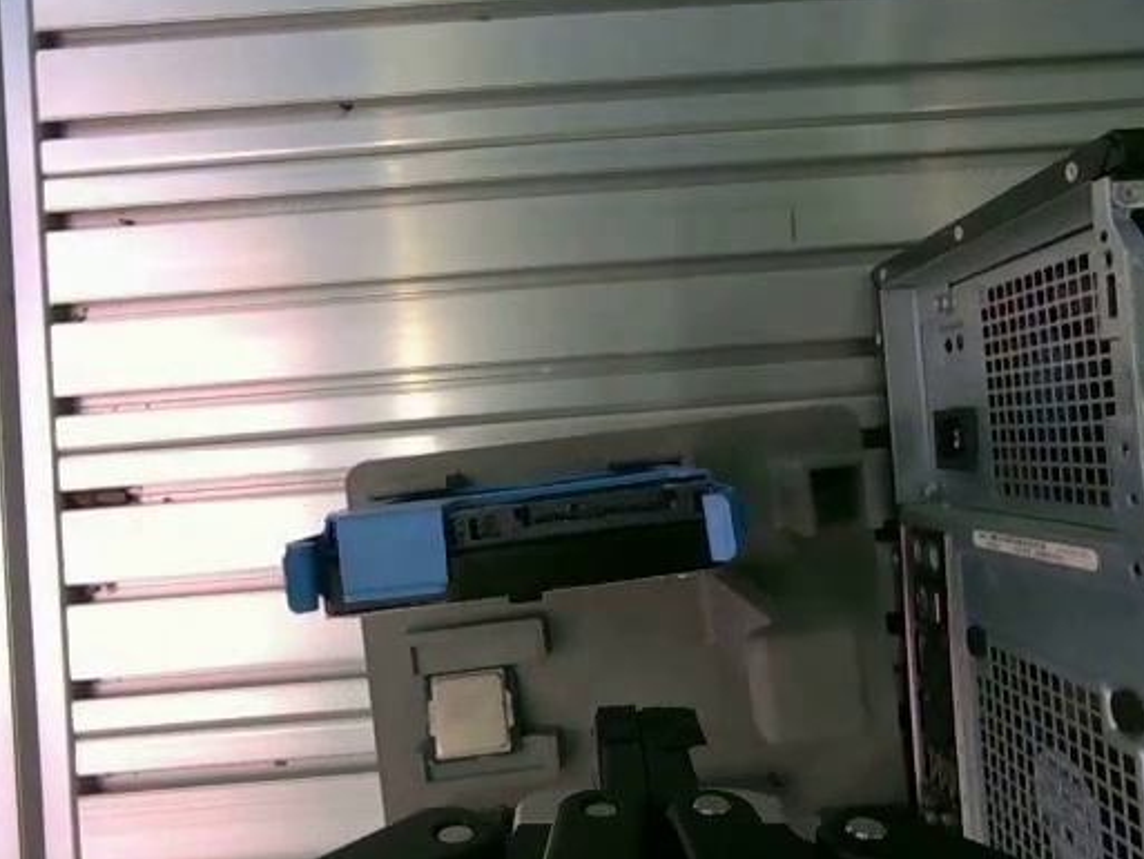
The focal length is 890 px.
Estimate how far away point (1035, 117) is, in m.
0.391
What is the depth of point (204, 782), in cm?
37.2
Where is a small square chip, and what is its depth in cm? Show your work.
Location: (467, 717)
Endpoints: (466, 671), (475, 758)
Span in the image = sqrt((475 - 466)**2 + (758 - 671)**2) = 87 px
Physical span ~ 3.4 cm
Depth = focal length * physical span / span in the image = 890 * 3.4 / 87 = 34.8 cm
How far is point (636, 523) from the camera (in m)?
0.223
